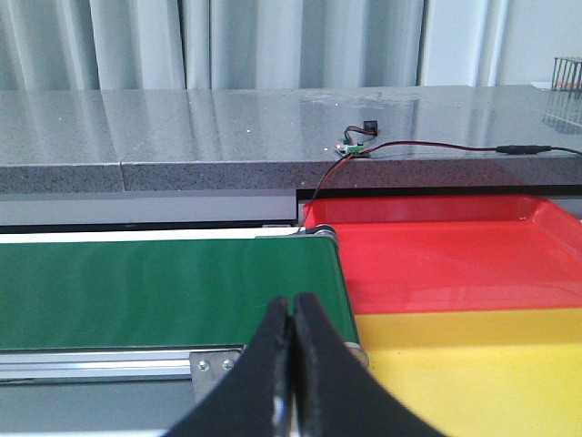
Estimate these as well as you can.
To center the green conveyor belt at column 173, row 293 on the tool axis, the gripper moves 93 millimetres left and 113 millimetres down.
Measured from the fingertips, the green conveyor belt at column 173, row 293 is 250 millimetres away.
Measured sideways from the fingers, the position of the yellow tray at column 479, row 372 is 148 millimetres right.
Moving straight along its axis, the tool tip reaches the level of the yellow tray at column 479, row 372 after 193 millimetres.
